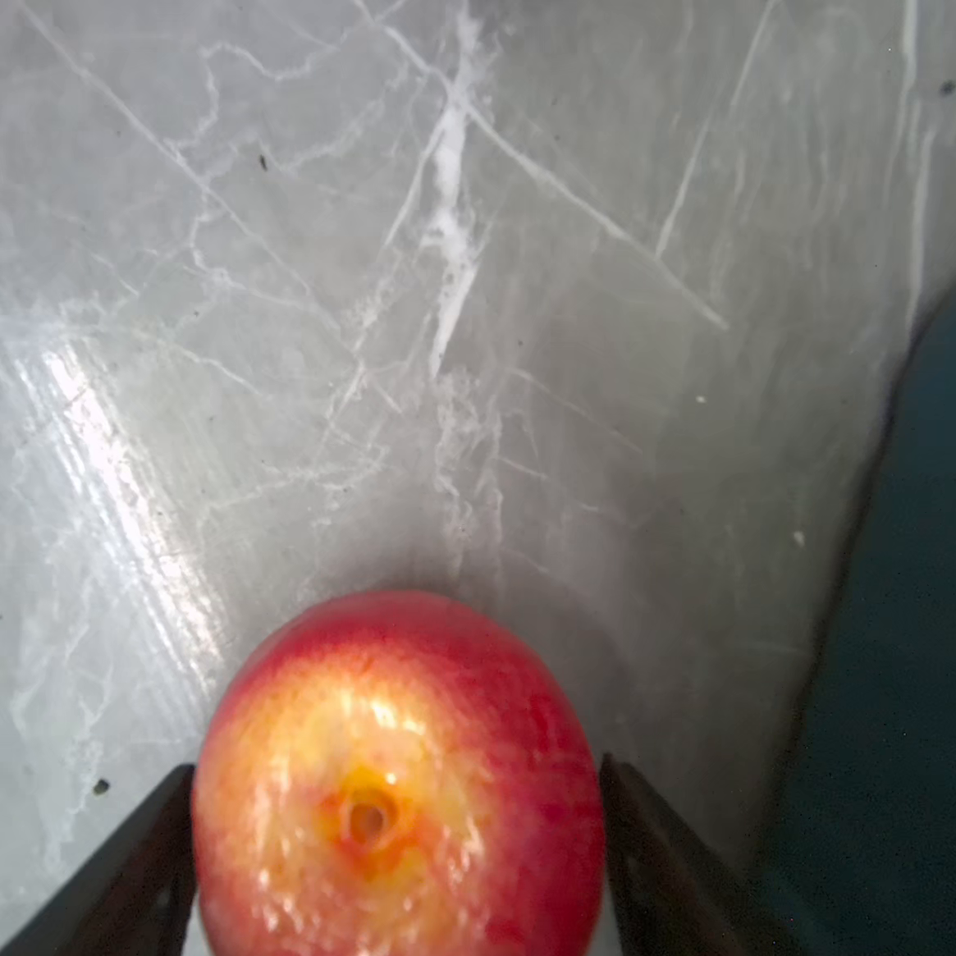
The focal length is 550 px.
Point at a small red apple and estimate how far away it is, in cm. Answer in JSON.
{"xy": [400, 829], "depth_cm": 7.0}
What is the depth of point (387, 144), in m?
0.115
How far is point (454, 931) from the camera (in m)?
0.066
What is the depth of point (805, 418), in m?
0.122
